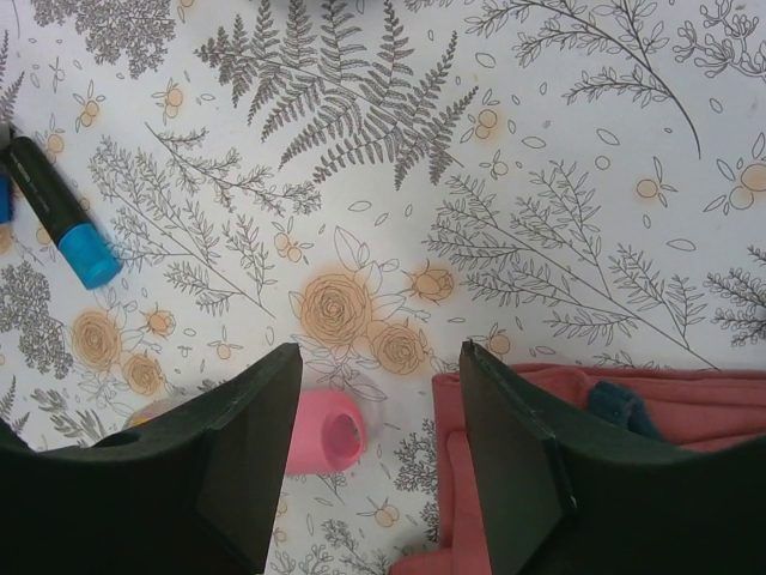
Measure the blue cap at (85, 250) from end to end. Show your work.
Actual span ≈ 3.8 cm
Edges: (70, 229), (108, 282)
Span in the image = sqrt((108 - 70)^2 + (282 - 229)^2) = 65 px
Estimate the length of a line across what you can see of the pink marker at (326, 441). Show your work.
Actual span ≈ 3.9 cm
Edges: (326, 391), (326, 472)
Span in the image = 472 - 391 = 81 px
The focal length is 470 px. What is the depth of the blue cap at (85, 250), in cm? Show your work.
Distance = focal length * actual span / span in the image = 470 * 3.8 / 65 = 27.5 cm
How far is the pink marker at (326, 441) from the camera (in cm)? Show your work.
Distance = focal length * actual span / span in the image = 470 * 3.9 / 81 = 22.6 cm
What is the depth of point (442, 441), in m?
0.24
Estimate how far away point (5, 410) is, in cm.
33.9
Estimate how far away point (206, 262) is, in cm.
27.6
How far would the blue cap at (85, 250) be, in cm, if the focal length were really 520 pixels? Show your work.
Distance = focal length * actual span / span in the image = 520 * 3.8 / 65 = 30.4 cm
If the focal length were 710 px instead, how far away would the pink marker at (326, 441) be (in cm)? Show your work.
Distance = focal length * actual span / span in the image = 710 * 3.9 / 81 = 34.2 cm
